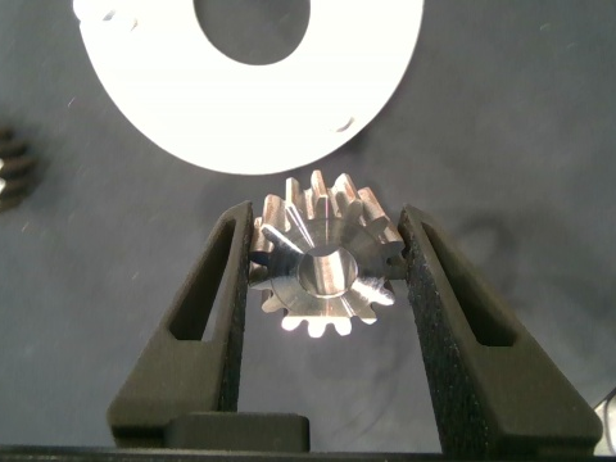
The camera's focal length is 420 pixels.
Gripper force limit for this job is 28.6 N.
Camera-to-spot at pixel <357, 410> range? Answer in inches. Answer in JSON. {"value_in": 9.1}
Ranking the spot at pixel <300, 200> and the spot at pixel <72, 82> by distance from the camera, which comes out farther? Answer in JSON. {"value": "spot at pixel <72, 82>"}
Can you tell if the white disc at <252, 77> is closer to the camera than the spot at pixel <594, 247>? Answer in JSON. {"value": true}
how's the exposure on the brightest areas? Blown out, little surface detail
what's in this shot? Two black gripper fingers hold a small shiny metal gear with a central bore, with a white disc with a round hole behind it on a dark surface.
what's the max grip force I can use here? The grip force limit is 28.6 N.
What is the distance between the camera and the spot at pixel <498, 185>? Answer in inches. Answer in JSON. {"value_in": 7.9}
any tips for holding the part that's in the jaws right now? Grip it just firmly enough to stop it slipping or tilting, and avoid chipping the teeth.
